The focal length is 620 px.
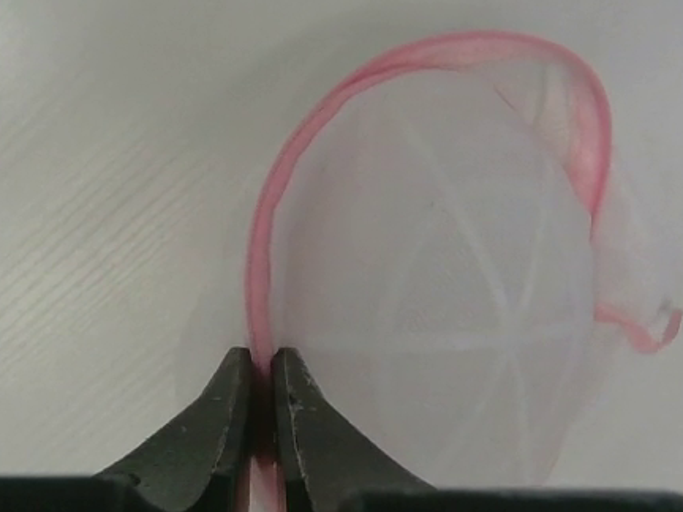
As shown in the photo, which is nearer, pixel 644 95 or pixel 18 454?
pixel 18 454

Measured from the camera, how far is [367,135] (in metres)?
0.236

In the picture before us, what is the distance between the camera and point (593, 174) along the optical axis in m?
0.258

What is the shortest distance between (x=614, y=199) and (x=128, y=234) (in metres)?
0.194

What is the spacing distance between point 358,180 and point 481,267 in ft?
0.193

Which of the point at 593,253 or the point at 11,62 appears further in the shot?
the point at 593,253

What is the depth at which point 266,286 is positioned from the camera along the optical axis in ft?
0.762

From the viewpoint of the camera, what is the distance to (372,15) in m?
0.239

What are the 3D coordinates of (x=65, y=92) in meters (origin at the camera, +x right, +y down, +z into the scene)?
(-0.100, -0.060, 0.218)

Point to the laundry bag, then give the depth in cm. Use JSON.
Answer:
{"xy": [454, 288], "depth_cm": 24.5}

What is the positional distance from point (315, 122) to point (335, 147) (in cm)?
1.2

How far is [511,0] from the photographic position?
0.250 m

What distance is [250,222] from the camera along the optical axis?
23.4cm

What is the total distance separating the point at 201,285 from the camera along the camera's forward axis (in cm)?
23.2

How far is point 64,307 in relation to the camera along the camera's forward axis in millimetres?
222

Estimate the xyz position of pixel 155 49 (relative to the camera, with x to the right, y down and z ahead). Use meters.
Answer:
(-0.068, -0.076, 0.223)

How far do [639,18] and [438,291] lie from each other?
0.137 meters

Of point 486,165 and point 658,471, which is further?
point 658,471
